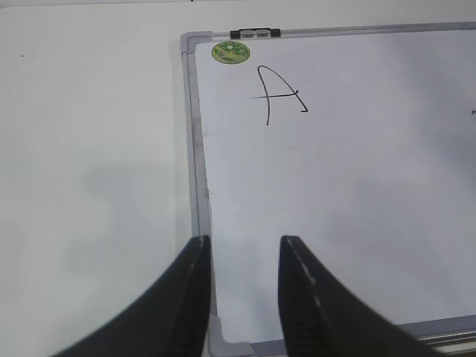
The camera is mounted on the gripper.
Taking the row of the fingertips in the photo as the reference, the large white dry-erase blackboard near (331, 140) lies above it.
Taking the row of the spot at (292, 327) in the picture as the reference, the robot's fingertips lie above it.
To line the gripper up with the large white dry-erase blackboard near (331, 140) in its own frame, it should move 104 mm to the right and 50 mm down.
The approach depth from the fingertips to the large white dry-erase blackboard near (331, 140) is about 312 mm.
